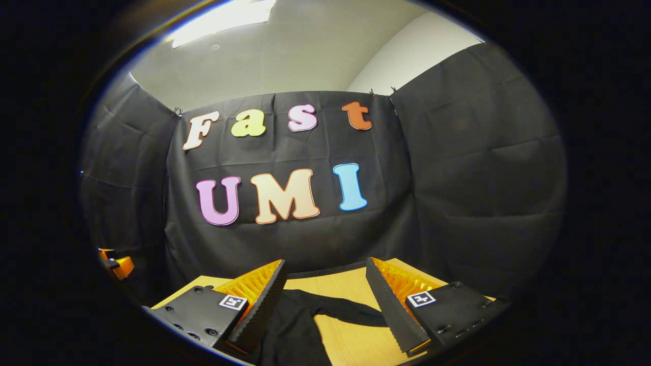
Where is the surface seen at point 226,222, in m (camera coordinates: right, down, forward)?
(-0.534, 0.151, 0.823)

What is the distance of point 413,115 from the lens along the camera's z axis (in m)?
0.95

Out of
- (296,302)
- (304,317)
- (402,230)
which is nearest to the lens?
(304,317)

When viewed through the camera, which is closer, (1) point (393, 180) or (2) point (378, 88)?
(1) point (393, 180)

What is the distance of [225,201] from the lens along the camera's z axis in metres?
0.84

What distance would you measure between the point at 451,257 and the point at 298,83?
3.09 meters

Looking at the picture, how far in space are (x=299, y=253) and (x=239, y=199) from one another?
474 mm

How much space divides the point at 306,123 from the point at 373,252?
3.350ft

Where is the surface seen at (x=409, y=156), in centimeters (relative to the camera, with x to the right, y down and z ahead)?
(63.4, -34.5, 105.1)

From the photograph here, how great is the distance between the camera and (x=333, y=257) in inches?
35.61

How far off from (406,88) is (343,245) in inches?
55.50

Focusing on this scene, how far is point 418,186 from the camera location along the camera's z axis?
3.267 ft

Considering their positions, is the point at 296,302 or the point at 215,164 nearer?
the point at 296,302

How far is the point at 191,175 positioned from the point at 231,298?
1.08 meters

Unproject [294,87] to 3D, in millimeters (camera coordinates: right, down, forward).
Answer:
(-447, -2096, 2176)

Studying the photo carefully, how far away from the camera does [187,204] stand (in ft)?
2.56

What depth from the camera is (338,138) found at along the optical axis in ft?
3.29

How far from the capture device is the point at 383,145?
3.399 ft

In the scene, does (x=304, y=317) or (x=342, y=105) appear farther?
(x=342, y=105)

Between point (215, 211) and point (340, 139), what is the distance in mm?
907

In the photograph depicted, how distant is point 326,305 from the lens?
47.1 centimetres

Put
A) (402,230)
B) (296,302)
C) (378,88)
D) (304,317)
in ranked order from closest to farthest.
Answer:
(304,317) < (296,302) < (402,230) < (378,88)

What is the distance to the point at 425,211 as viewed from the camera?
951 millimetres
